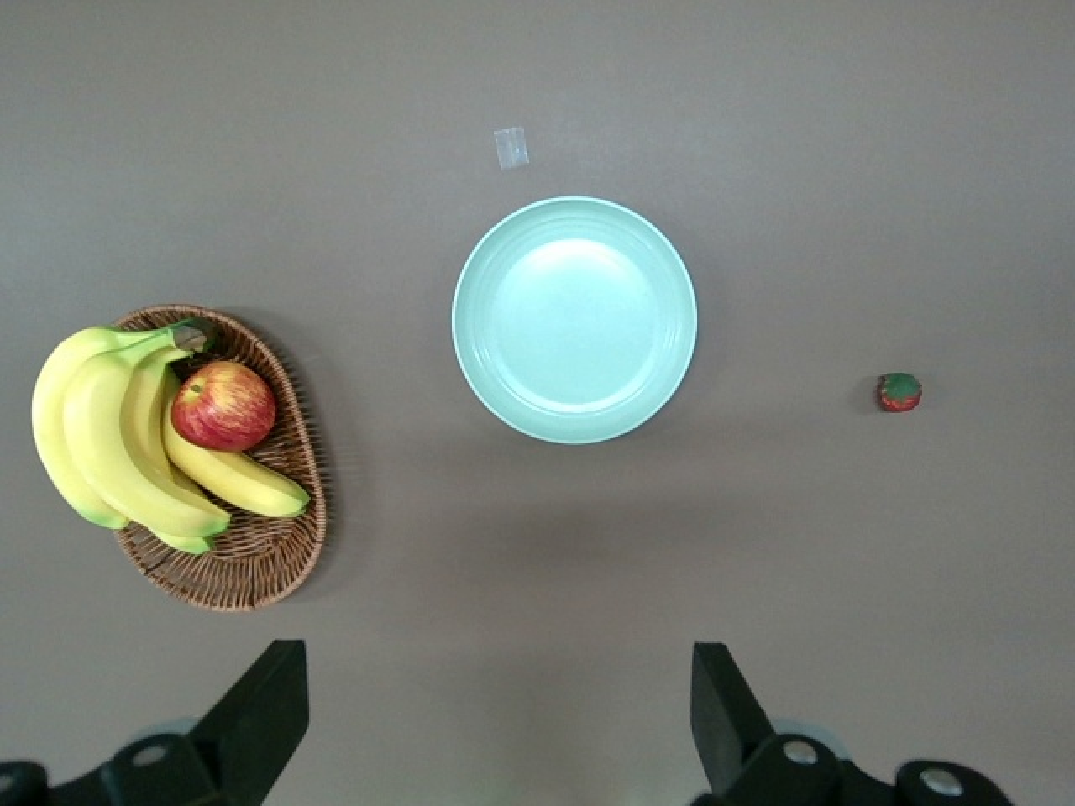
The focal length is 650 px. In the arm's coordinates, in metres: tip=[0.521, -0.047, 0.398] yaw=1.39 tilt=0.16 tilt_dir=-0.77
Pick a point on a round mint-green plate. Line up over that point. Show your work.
Round mint-green plate: pixel (573, 309)
Spot straight below the gripper: (573, 380)
Offset right in the picture ≈ 0.000 m
Offset up in the picture ≈ 0.059 m
Picture right, in the arm's axes = (cos(yaw), sin(yaw)) = (cos(1.39), sin(1.39)) = (0.180, 0.984)
Picture up, in the arm's axes = (-sin(yaw), cos(yaw)) = (-0.984, 0.180)
Move = offset right × picture right + offset up × picture up = 0.000 × (0.180, 0.984) + 0.059 × (-0.984, 0.180) = (-0.058, 0.011) m
New position = tip + move = (0.521, -0.047) + (-0.058, 0.011) = (0.463, -0.036) m
Length of the move = √((-0.058)² + 0.011²) = 0.059 m
Already lined up (within 0.02 m)? 0.059 ≥ 0.02, so no
